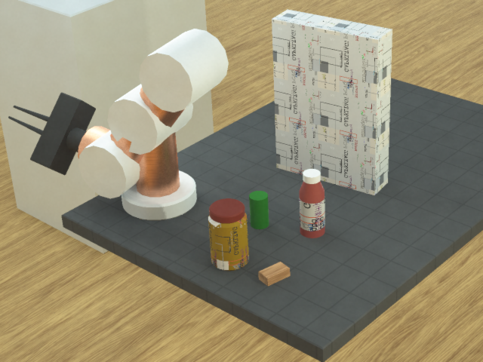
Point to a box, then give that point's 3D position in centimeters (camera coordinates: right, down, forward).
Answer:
(332, 99), at (16.7, -15.1, 184.7)

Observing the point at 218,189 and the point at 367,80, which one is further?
the point at 218,189

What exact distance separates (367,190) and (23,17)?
1388 millimetres

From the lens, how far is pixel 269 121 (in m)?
2.183

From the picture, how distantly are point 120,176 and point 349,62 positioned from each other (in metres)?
0.457

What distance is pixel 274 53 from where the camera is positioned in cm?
187.7

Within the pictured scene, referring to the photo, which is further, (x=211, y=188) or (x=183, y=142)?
(x=183, y=142)

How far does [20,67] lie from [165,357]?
0.983 metres

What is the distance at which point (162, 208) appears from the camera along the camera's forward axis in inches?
72.26

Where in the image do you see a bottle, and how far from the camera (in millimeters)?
[312, 205], 1743 millimeters

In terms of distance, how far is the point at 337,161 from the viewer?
1905 millimetres

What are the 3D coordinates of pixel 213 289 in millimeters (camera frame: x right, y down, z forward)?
(-47, 179, 1659)

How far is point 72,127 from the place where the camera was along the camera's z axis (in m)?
1.914

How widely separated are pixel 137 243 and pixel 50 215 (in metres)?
1.502

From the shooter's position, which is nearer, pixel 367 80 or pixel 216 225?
pixel 216 225

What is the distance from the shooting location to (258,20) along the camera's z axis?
4.764m

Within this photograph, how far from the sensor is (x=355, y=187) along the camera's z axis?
1.909 m

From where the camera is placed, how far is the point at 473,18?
466.0 cm

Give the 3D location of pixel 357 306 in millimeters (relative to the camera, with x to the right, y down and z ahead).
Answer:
(185, 200, 1601)
